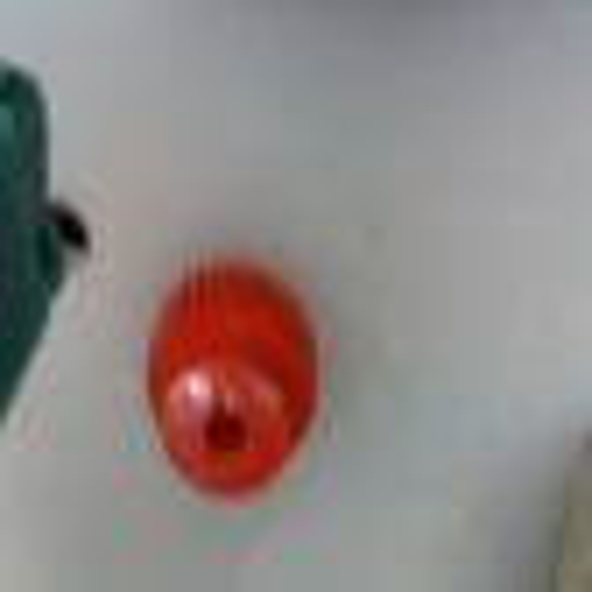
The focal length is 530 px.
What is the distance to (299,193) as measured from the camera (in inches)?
11.45

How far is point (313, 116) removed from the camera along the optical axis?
276 millimetres

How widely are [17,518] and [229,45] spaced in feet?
1.168

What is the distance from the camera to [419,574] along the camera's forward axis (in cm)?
34.1

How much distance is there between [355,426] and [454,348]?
0.079 m

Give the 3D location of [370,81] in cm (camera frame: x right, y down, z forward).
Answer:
(3.7, -11.3, 26.7)

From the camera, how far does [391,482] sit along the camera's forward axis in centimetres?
33.1

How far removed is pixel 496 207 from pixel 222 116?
16.4 centimetres

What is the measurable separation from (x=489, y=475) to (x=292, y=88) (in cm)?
27.2

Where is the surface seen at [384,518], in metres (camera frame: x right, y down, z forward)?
(0.056, 0.146, 0.331)

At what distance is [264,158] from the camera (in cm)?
28.5

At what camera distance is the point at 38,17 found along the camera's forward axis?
268mm

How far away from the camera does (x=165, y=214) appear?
0.297 m

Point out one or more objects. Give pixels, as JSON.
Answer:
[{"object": "red gear", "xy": [229, 377]}]

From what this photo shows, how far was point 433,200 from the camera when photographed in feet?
0.958
